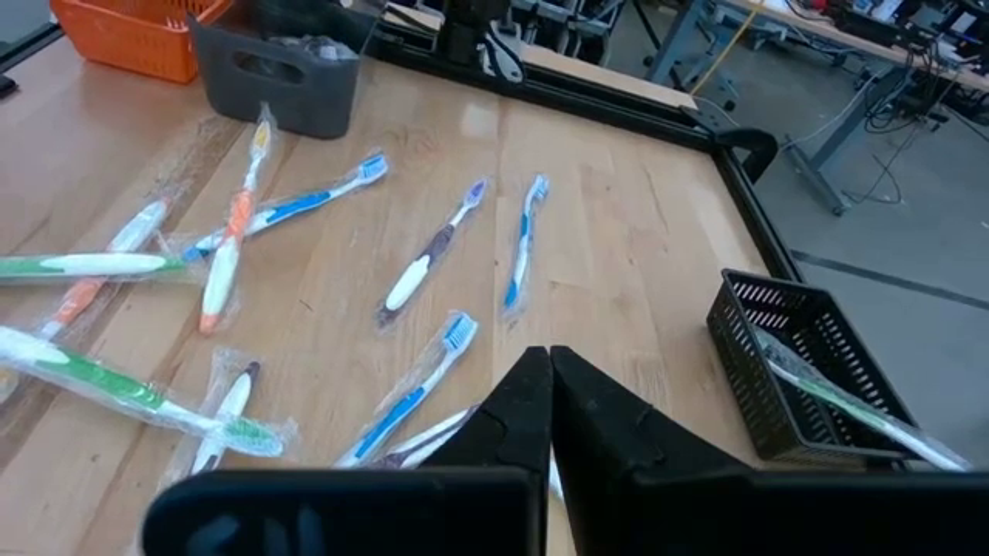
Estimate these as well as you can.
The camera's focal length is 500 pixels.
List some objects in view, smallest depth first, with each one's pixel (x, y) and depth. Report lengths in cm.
1. green and white toothbrush: [40, 359], 24.5 cm
2. green and white toothbrush: [78, 264], 29.5 cm
3. orange and white toothbrush: [220, 283], 31.8 cm
4. black plastic basket: [782, 422], 33.0 cm
5. orange and white toothbrush: [138, 230], 33.1 cm
6. blue and white toothbrush: [461, 332], 34.4 cm
7. green and white toothbrush: [782, 360], 39.4 cm
8. orange plastic basket: [150, 37], 42.2 cm
9. dark gray plastic bin: [308, 94], 43.3 cm
10. blue and white toothbrush: [370, 170], 43.8 cm
11. blue and white toothbrush: [538, 190], 49.8 cm

